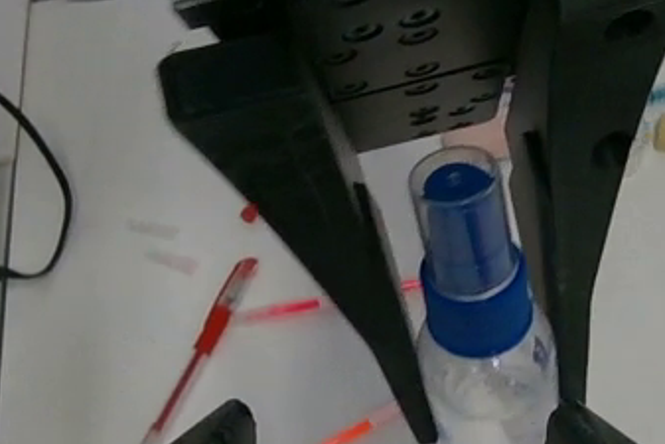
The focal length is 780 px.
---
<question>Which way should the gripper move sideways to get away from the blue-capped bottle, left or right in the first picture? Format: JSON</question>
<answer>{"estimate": "left"}</answer>
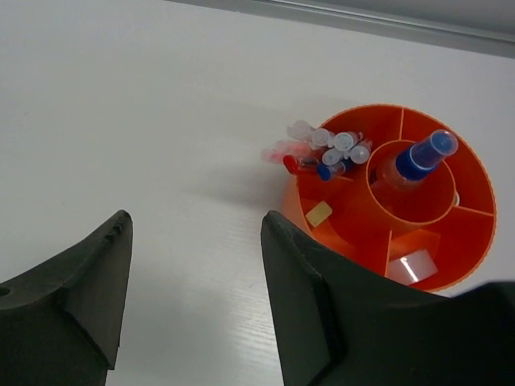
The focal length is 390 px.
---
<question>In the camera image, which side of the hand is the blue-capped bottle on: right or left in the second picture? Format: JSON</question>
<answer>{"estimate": "right"}</answer>
